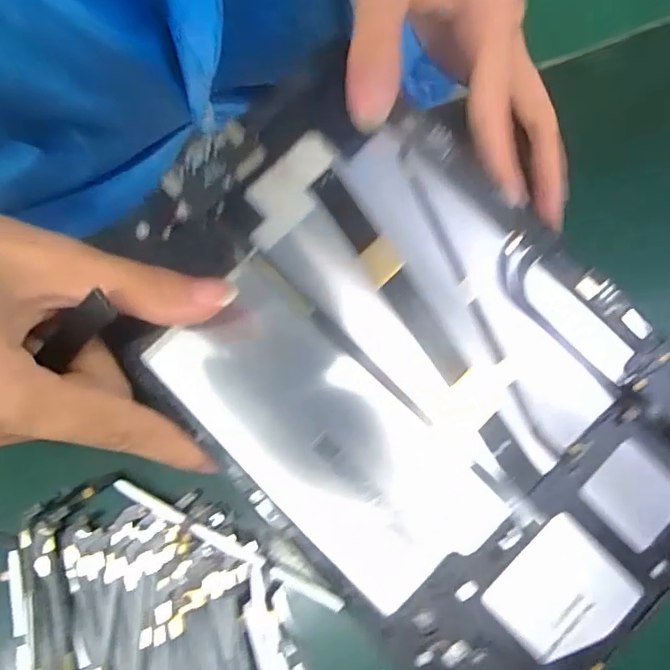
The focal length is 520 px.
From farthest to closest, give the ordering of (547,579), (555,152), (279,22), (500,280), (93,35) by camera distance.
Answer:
(279,22) > (93,35) > (555,152) > (500,280) > (547,579)

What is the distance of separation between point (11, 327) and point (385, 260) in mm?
123

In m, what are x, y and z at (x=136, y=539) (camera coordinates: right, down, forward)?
(-0.077, 0.081, 0.210)

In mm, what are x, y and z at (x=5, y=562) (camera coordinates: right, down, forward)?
(-129, 91, 216)

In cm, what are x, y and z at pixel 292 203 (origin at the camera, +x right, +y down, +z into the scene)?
(-1.5, -5.1, 20.9)

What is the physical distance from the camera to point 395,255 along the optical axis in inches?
7.95

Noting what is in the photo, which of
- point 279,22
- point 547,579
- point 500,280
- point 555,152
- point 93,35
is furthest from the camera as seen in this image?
point 279,22

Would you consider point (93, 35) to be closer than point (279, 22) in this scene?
Yes

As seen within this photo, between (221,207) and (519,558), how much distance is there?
17.1 centimetres

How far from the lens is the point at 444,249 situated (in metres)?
0.201

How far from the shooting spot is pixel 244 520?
0.215m

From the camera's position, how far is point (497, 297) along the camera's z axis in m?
0.196

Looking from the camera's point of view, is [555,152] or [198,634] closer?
[198,634]

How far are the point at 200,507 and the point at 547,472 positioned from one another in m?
0.138

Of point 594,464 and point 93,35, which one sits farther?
point 93,35

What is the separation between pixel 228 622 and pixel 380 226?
165 mm

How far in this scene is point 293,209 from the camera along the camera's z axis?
0.208 meters

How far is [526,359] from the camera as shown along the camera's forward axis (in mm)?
191

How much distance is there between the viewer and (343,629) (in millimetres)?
203

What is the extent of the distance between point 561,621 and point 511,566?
2.6 cm

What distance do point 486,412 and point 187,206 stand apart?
0.139 metres

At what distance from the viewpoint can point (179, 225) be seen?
210 millimetres

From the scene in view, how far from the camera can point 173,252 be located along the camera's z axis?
20.8cm
